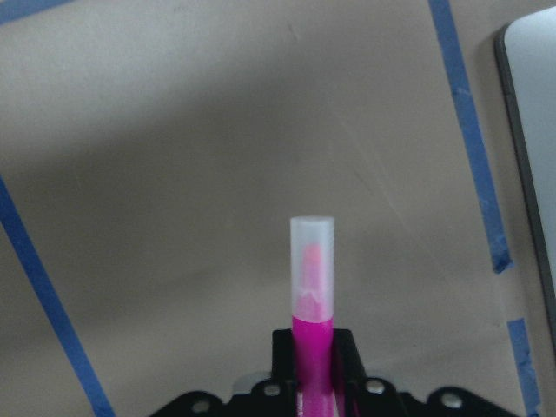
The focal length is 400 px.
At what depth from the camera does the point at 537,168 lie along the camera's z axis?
0.206 m

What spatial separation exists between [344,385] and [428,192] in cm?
12.8

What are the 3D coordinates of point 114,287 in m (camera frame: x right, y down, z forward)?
(-0.090, 0.042, 0.218)

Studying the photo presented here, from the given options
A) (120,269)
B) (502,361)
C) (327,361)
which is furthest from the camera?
(502,361)

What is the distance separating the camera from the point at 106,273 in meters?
0.216

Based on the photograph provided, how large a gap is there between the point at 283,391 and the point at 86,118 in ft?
0.536

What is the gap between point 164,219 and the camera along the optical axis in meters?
0.212

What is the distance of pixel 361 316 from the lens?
227 millimetres

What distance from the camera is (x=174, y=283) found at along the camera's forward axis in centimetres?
21.9

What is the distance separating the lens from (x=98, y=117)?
0.660 ft

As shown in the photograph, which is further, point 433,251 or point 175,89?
point 433,251

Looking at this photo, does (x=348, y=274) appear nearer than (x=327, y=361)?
No

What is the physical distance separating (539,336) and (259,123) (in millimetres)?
202

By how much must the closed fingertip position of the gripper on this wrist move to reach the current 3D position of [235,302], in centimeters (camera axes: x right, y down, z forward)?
(-3.7, -0.6, 6.2)

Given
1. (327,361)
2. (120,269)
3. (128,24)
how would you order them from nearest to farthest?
(327,361) < (128,24) < (120,269)

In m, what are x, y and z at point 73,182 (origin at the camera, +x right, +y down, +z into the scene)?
(-0.106, -0.014, 0.206)

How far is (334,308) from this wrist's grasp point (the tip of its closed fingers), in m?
0.068

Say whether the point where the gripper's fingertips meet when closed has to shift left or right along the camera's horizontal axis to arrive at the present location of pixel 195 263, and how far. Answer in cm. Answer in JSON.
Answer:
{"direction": "left", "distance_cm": 5.8}

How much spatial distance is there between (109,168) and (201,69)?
0.225ft

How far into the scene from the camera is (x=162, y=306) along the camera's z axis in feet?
0.724

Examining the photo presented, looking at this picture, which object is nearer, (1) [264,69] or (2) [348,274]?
(1) [264,69]

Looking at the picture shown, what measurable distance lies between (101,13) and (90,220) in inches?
4.01

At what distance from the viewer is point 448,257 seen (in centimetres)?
22.3

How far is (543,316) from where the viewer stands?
0.232 m

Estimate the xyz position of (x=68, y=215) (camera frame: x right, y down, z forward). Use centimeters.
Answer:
(-11.0, 0.3, 20.9)

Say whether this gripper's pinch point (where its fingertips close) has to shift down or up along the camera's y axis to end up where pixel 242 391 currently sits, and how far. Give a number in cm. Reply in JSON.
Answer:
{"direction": "down", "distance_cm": 2.4}

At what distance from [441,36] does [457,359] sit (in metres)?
0.178
